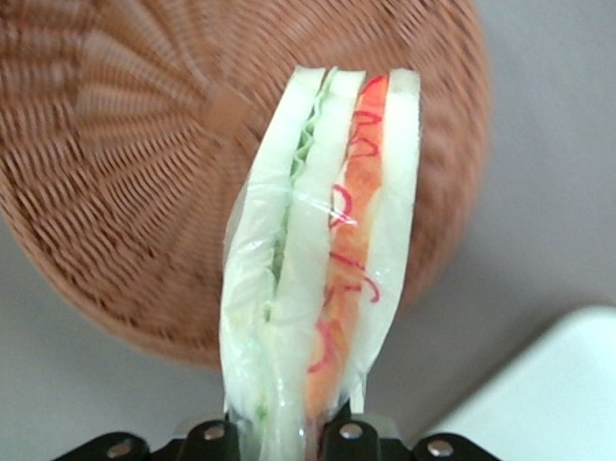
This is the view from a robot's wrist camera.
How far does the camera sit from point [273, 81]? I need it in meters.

0.314 meters

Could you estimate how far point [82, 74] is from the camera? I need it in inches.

13.5 inches

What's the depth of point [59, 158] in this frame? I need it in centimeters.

34.7 centimeters

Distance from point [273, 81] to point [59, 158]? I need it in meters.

0.149 meters

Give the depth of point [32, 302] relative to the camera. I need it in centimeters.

40.4 centimeters

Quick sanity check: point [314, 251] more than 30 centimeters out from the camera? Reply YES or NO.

NO

